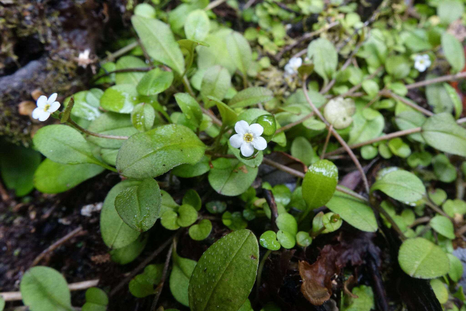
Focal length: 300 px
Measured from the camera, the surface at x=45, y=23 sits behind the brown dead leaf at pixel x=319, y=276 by 22mm.
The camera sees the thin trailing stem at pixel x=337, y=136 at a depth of 73mm.
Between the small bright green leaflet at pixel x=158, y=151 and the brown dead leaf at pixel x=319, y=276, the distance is 38mm.
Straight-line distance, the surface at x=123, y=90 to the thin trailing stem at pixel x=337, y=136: 52mm.
